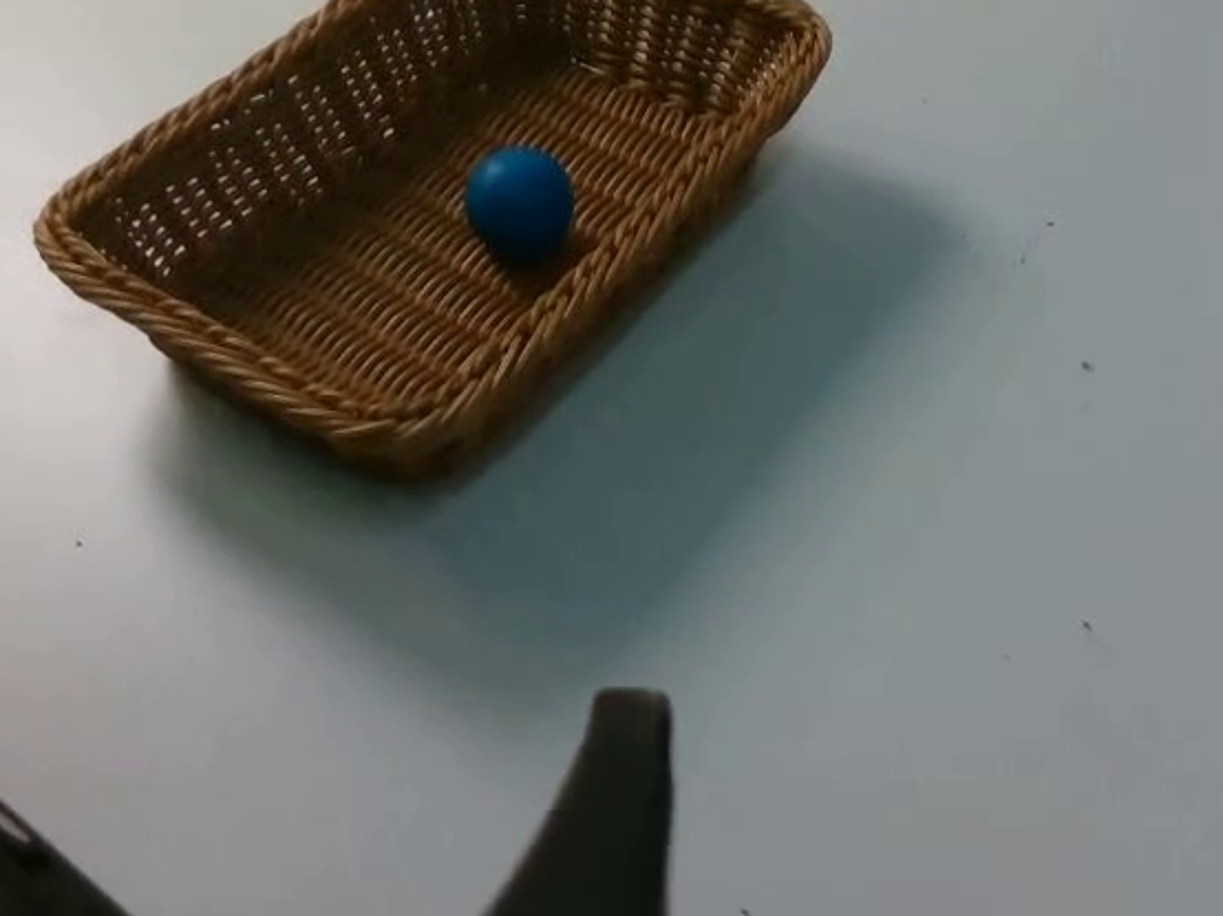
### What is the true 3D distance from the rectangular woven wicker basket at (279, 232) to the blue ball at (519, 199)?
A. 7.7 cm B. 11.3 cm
B

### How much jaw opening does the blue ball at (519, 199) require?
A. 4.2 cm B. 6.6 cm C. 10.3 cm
A

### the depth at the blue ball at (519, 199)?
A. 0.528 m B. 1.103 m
A

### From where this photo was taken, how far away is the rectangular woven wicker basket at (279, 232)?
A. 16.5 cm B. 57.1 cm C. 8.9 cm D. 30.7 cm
B

